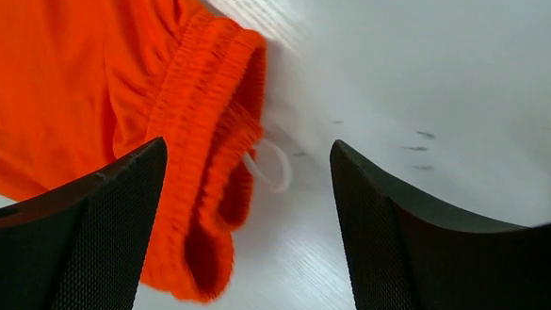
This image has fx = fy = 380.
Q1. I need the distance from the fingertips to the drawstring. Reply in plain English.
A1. About 5.3in.

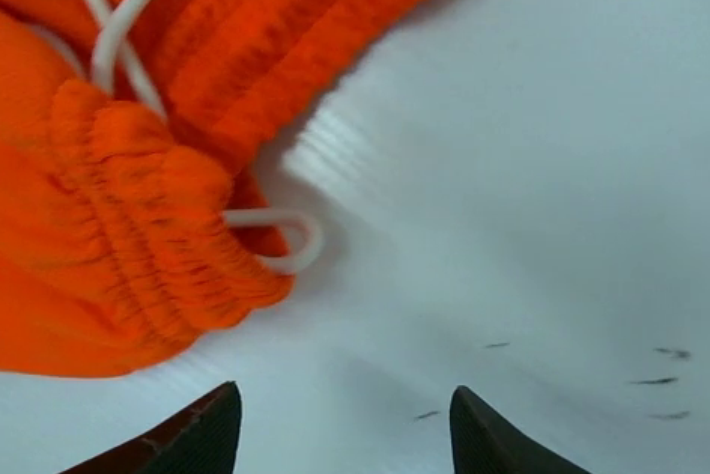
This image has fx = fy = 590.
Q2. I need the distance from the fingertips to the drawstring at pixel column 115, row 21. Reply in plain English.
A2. About 5.1in.

